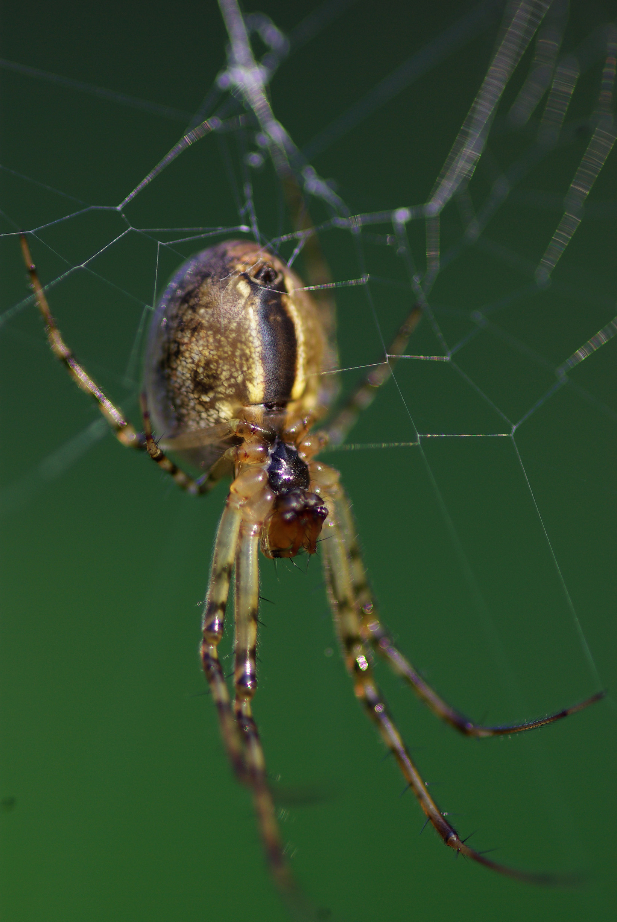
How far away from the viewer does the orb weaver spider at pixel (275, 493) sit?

2.1cm.

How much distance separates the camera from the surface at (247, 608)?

2.0cm.

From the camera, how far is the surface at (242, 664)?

2.0cm.

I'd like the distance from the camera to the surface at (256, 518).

2.0cm.

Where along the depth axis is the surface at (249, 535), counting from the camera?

2.0cm.

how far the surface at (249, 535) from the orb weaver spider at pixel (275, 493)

0.1cm.

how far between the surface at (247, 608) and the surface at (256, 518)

0.2cm.

